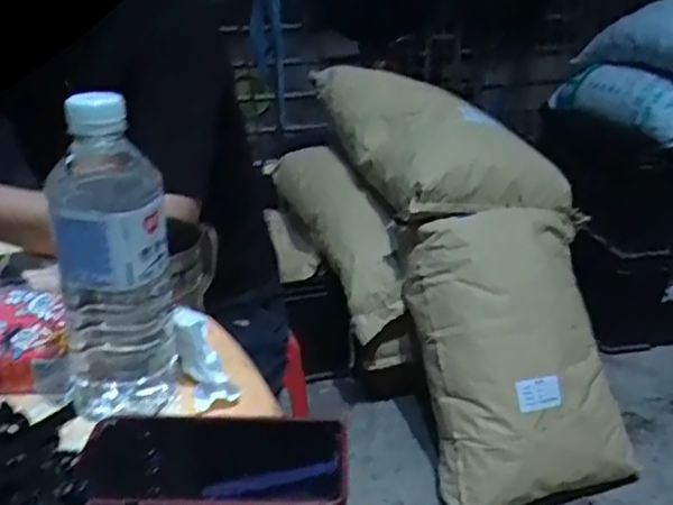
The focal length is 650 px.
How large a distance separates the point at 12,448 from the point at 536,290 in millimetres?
1271

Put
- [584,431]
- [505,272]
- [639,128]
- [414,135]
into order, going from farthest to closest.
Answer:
[639,128] > [414,135] > [505,272] > [584,431]

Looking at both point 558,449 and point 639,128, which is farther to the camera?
point 639,128

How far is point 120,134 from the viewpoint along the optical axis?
39.3cm

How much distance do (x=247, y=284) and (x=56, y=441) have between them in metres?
0.60

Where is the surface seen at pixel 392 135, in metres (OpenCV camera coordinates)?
(0.143, -0.302, 1.683)

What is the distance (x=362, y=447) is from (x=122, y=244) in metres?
1.37

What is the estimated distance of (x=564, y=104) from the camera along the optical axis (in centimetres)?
233.7

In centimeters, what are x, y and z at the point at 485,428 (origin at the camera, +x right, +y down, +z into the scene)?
(30.8, 36.4, 135.5)

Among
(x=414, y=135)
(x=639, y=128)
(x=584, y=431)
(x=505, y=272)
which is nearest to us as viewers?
(x=584, y=431)

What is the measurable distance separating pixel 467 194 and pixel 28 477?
1180 millimetres

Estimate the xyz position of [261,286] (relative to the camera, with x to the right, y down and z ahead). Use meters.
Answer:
(-0.120, 0.055, 1.048)

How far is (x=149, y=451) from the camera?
0.47 metres

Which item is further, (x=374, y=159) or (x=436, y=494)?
(x=374, y=159)

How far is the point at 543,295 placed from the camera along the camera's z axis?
149.6 cm

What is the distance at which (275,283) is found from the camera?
109.0cm

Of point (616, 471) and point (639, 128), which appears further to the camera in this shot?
point (639, 128)

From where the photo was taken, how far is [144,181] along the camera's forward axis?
40.3 centimetres

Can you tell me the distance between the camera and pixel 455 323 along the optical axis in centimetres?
144.7

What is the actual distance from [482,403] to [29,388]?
40.79 inches

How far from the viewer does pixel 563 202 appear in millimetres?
1537

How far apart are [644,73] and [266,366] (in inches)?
53.35

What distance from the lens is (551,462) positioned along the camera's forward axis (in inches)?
53.76
